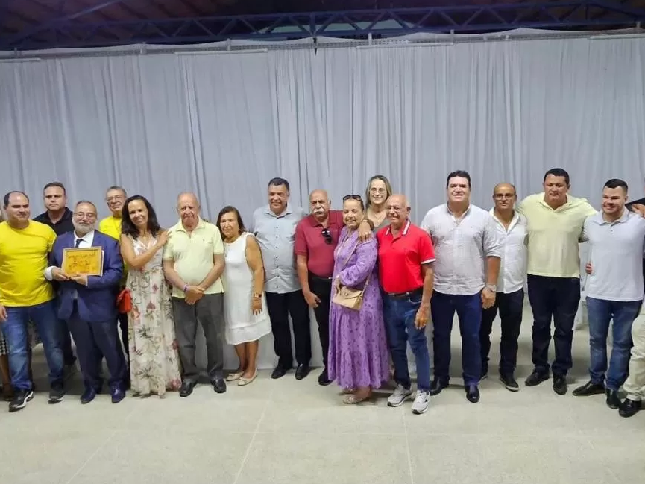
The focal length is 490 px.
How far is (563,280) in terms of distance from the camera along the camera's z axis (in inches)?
119

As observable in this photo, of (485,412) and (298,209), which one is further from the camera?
(298,209)

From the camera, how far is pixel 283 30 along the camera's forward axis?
23.8 ft

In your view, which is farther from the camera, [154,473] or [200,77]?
[200,77]

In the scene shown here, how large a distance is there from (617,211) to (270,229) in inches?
83.3

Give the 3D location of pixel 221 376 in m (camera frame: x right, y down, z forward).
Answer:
(-0.69, 0.92, 3.38)

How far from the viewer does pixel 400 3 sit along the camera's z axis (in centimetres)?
742

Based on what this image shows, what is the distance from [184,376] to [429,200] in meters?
3.54

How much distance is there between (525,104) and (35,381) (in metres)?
5.43

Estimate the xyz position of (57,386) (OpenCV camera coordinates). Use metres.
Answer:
(-1.77, 0.97, 3.32)

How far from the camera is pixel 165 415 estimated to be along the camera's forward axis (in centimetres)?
302

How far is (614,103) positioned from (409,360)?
402 cm

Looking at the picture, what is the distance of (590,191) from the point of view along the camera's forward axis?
5628 mm

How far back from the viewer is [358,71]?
5.54 metres

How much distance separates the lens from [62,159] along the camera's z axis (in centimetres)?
594

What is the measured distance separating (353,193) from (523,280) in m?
2.98

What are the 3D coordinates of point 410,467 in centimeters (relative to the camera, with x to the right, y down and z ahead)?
(43, 110, 239)

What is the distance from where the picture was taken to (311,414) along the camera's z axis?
2965 millimetres

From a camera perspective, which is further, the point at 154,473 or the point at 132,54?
the point at 132,54

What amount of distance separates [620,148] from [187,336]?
200 inches

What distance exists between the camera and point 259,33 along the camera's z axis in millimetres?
5552

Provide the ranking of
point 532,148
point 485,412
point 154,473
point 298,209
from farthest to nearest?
point 532,148, point 298,209, point 485,412, point 154,473

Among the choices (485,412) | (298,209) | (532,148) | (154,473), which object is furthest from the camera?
(532,148)
